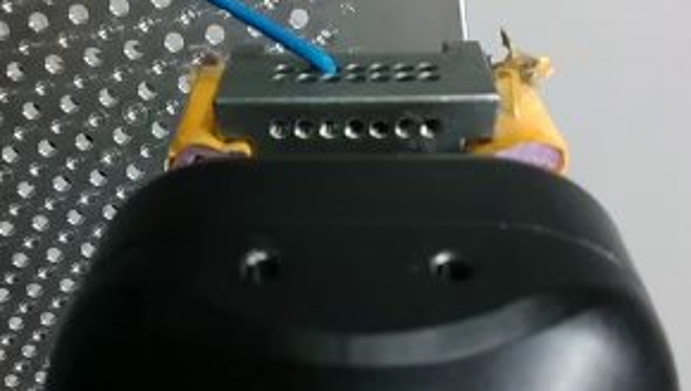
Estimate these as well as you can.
From the viewpoint of this photo, the spot at pixel 689,72 is 34.8 cm away.
The spot at pixel 70,27 has a depth from the camera of 33.8 cm.
The direct distance between the spot at pixel 594,67 and the spot at pixel 20,199 works out to 30.1 cm.
The camera depth at the spot at pixel 594,67 is 34.7 cm.
The distance of the spot at pixel 39,158 from the spot at pixel 70,27 is about 7.3 cm.
Between the spot at pixel 110,36 and the spot at pixel 27,334, the nearer to the camera turns out to be the spot at pixel 110,36.
As the crow flies, the spot at pixel 689,72 to the spot at pixel 27,334 is 38.8 cm.
